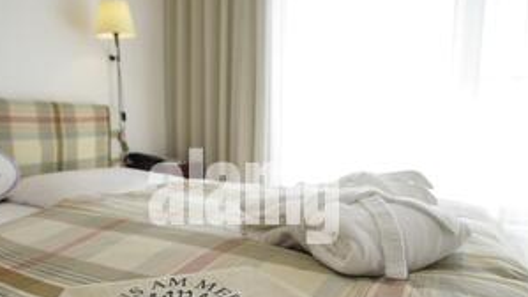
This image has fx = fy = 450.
Comparing how far the white pillow seen at (82, 184) and the white bathrobe are from the camera, the farther is the white pillow.
A string stretched from the white pillow seen at (82, 184) to the white bathrobe seen at (368, 225) would measure 0.901 m.
